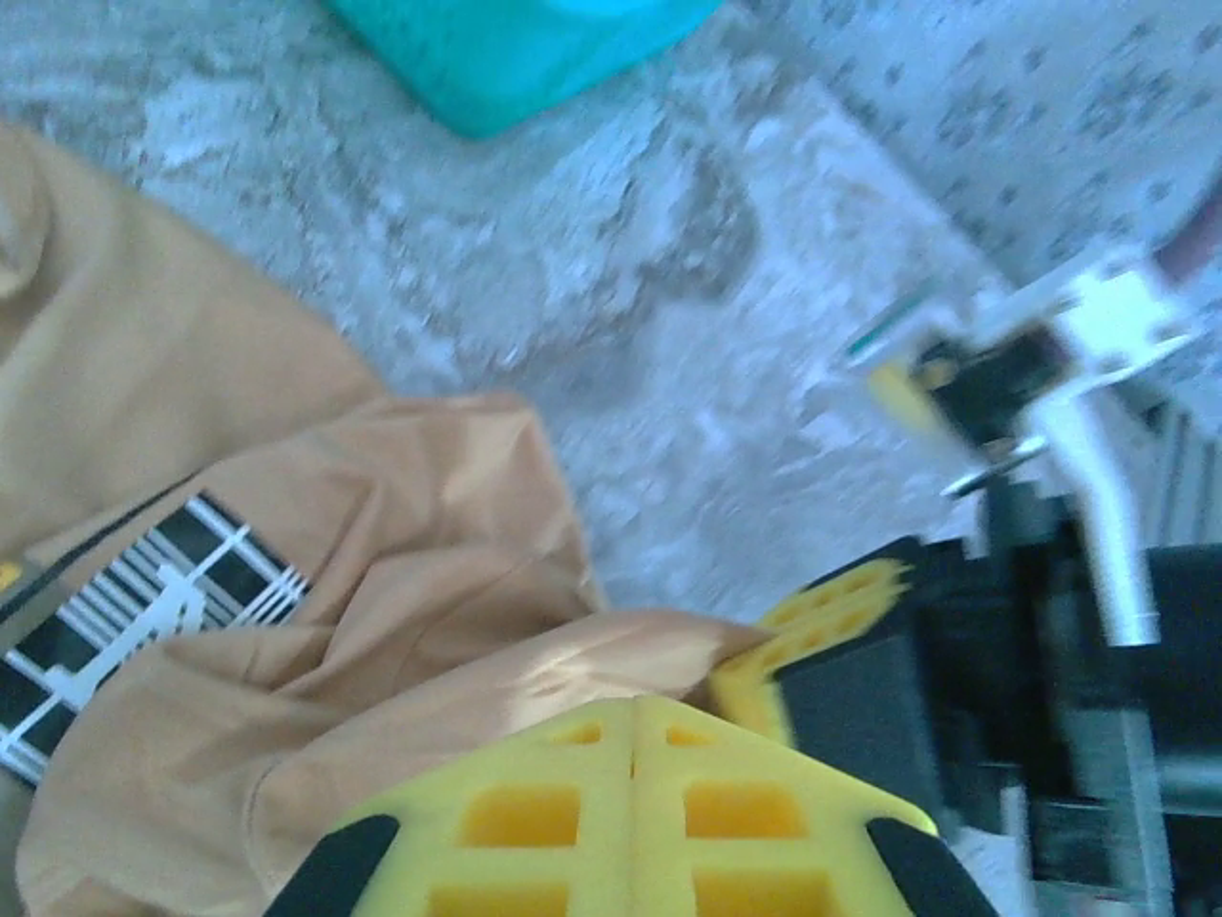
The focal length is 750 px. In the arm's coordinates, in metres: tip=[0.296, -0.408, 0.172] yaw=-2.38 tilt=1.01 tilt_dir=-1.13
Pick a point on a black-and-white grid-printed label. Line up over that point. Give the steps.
Black-and-white grid-printed label: pixel (197, 574)
Where the gripper would land: (395, 803)
Error right in the image ≈ -0.063 m
Error up in the image ≈ 0.050 m
Image right, in the arm's axes = (cos(yaw), sin(yaw)) = (cos(-2.38), sin(-2.38)) = (-0.724, -0.690)
Image up, in the arm's axes = (-sin(yaw), cos(yaw)) = (0.690, -0.724)
Move = error right × image right + error up × image up = -0.063 × (-0.724, -0.690) + 0.050 × (0.690, -0.724) = (0.080, 0.007) m
Target = tip + move = (0.296, -0.408) + (0.080, 0.007) = (0.376, -0.401) m
Distance to move = √(0.080² + 0.007²) = 0.080 m
Lined up already (within 0.02 m)? 0.080 ≥ 0.02, so no
